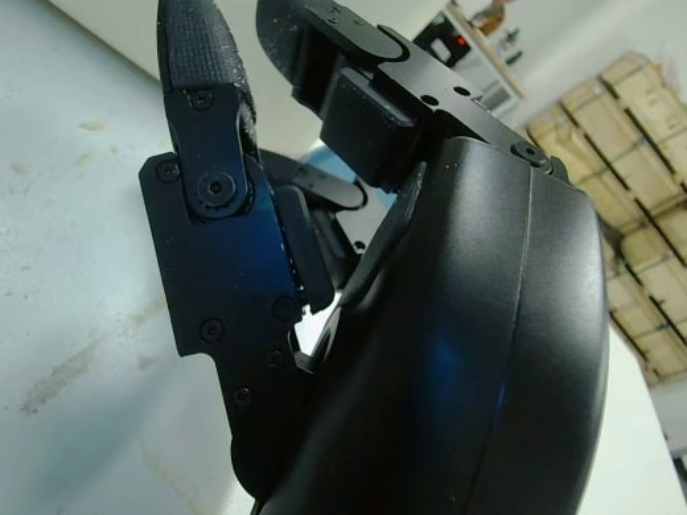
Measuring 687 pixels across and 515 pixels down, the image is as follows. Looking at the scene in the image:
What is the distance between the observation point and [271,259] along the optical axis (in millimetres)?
72

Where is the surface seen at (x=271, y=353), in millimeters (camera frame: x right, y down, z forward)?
(-13, 17, 72)

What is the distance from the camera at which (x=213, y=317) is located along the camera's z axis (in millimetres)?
72

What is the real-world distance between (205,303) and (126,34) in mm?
150

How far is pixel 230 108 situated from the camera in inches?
2.81

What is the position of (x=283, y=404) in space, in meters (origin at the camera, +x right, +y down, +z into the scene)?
(-0.011, 0.026, 0.073)

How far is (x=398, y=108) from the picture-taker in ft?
0.30

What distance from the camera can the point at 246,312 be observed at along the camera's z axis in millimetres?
72

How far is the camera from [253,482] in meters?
0.07

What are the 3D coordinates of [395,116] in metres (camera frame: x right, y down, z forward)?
(0.012, -0.032, 0.088)

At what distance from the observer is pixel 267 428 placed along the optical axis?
72 millimetres

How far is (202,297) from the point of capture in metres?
0.07

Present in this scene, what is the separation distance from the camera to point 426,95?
9.1 cm
